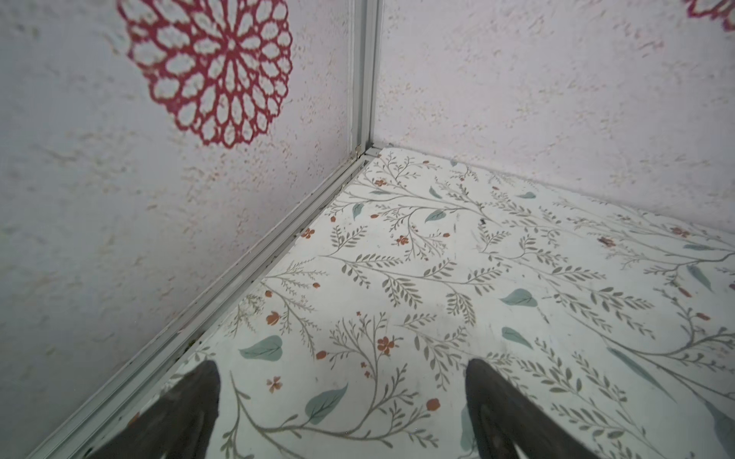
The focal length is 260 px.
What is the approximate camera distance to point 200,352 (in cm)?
20.0

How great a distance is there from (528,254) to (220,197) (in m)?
0.328

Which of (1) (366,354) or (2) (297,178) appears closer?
(1) (366,354)

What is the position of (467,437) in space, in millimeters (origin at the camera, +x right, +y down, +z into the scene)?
(76, 123, 160)

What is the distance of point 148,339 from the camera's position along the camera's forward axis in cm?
25.0

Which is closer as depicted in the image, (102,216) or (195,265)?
(102,216)

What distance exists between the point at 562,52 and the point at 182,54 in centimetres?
40.9

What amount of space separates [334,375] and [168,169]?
8.20 inches

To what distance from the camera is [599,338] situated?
0.204 metres

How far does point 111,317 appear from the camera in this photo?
215 mm

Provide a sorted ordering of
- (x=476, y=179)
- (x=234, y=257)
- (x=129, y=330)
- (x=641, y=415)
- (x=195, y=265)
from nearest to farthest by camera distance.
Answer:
1. (x=641, y=415)
2. (x=129, y=330)
3. (x=195, y=265)
4. (x=234, y=257)
5. (x=476, y=179)

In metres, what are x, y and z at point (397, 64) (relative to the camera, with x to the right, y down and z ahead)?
(0.080, -0.243, 0.403)

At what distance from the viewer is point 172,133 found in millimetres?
213

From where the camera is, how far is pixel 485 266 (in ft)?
0.838

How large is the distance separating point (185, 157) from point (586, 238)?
0.416m

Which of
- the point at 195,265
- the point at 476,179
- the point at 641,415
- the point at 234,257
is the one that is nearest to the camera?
the point at 641,415

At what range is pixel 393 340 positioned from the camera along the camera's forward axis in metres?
0.204

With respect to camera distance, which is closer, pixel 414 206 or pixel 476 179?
pixel 414 206

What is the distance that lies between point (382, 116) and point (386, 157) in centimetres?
9.7

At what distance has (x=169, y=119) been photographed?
0.207 metres

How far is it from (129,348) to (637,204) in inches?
24.34

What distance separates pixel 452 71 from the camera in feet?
1.218

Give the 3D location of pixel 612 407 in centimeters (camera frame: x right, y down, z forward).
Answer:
(17.8, 11.2, 17.1)
